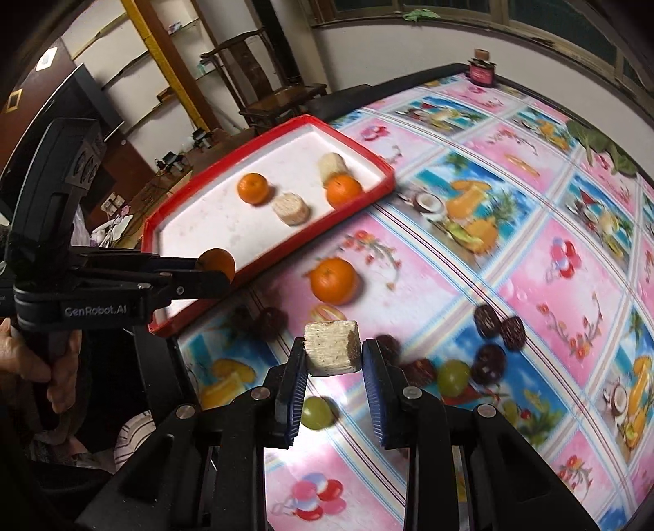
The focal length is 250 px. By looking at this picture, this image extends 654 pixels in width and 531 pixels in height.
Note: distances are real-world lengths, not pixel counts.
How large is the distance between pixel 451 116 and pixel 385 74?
1495 mm

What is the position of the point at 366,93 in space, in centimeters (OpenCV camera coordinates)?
(6.4, -36.8, 39.2)

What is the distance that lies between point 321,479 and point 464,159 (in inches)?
14.03

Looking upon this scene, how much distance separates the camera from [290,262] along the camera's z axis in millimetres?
238

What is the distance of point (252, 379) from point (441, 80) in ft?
2.072

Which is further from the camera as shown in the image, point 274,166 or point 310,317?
point 274,166

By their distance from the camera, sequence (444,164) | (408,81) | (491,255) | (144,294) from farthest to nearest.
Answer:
(408,81)
(444,164)
(491,255)
(144,294)

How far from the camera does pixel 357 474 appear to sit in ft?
0.456

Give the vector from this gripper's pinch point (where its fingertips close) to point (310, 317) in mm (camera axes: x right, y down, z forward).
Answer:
(-20, -6, 77)

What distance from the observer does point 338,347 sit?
10.9 cm

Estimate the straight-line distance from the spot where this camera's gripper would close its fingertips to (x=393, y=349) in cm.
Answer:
6.5

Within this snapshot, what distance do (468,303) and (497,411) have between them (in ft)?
0.424

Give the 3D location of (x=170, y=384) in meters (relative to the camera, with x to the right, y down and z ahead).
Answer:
(-0.168, 0.107, 0.203)

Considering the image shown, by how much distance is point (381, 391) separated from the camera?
0.267 feet

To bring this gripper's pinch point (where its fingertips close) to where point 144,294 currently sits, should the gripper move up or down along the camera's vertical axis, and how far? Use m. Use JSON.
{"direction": "up", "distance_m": 0.030}

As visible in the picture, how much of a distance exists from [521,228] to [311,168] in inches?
9.77

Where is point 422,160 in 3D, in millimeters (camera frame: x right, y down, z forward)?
(106, -144, 265)

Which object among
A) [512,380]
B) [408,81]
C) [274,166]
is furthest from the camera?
[408,81]

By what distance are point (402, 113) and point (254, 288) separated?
346 mm

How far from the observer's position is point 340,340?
11.0 centimetres

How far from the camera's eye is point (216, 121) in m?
1.522

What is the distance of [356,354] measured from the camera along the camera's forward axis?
112 millimetres

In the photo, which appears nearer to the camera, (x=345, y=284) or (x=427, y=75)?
(x=345, y=284)

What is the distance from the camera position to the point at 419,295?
0.193 meters

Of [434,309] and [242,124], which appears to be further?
[242,124]

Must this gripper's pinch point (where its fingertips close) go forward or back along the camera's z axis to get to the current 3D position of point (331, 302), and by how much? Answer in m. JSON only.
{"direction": "forward", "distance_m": 0.063}

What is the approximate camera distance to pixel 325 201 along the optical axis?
0.845 ft
